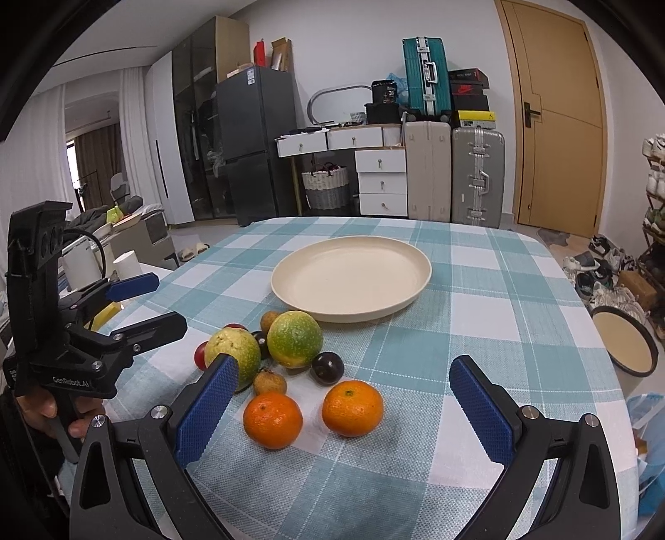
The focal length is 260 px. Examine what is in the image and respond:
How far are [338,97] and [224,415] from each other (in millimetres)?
2980

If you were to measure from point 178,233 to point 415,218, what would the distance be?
3.36 m

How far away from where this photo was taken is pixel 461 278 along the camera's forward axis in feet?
1.13

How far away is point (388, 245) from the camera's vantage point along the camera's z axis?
0.41m

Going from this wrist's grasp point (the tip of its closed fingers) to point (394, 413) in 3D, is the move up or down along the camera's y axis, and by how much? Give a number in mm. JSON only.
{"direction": "down", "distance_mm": 65}

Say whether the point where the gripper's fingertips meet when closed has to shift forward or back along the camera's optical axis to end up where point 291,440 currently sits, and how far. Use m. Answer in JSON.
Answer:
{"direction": "forward", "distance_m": 0.027}

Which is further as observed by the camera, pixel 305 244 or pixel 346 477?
pixel 305 244

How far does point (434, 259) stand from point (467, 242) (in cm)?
11.5

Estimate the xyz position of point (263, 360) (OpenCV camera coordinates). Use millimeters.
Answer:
(-81, 73, 239)

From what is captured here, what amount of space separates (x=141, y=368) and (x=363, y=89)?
2885 mm

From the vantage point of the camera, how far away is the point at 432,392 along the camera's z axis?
0.20m

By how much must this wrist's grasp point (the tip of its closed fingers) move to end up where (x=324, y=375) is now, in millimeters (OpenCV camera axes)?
(-18, 38, 78)

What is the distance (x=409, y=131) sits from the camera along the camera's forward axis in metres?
1.73

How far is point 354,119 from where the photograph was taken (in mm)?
2153

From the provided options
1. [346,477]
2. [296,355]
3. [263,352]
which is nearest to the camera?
[346,477]

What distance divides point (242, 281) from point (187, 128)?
373.4cm

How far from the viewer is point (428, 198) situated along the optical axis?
6.641 ft

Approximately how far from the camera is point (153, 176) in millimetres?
2890

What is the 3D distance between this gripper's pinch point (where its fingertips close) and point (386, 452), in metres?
0.09

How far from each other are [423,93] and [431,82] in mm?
130

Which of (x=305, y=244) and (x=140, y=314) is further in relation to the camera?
(x=305, y=244)

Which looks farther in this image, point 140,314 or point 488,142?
point 488,142

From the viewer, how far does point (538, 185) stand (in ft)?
7.12

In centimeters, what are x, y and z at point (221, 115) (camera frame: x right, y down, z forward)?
(-139.6, -196.1, 216.8)

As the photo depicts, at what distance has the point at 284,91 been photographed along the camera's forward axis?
220.1 cm

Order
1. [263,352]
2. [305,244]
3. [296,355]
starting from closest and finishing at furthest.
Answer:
[296,355] < [263,352] < [305,244]

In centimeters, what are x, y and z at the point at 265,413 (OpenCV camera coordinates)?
(-5.5, 8.8, 15.7)
